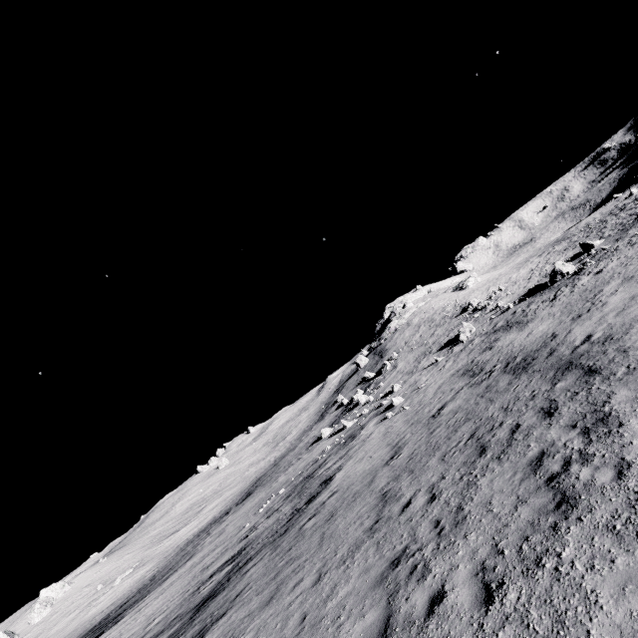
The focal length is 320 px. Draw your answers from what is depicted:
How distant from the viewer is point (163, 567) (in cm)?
3544

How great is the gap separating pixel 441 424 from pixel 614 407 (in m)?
8.02

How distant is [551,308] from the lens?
21.5 metres

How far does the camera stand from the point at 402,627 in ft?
18.9

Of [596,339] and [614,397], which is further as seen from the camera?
[596,339]

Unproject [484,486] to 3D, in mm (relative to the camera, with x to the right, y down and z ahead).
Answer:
(4187, 4237, 8047)

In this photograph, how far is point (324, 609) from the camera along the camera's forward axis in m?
7.78

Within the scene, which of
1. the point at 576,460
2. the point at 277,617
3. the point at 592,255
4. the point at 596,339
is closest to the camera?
the point at 576,460

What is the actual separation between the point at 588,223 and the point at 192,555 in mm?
67011

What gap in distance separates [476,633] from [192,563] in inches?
1066

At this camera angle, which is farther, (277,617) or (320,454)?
(320,454)

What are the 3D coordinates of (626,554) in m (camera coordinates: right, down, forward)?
(4.23, 3.24, 4.39)

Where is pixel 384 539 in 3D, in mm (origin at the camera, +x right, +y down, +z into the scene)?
(1823, 6165, 8906)

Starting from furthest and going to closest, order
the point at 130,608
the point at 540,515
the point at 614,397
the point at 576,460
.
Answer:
the point at 130,608, the point at 614,397, the point at 576,460, the point at 540,515

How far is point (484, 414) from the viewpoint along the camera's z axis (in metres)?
12.5

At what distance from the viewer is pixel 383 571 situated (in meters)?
7.62

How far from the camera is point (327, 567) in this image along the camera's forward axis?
377 inches

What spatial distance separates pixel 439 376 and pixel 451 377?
11.3 feet

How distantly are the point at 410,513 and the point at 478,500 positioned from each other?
2.36m

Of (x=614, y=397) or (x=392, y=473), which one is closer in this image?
(x=614, y=397)

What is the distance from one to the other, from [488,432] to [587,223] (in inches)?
2218

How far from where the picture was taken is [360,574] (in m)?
8.12

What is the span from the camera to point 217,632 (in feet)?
34.3
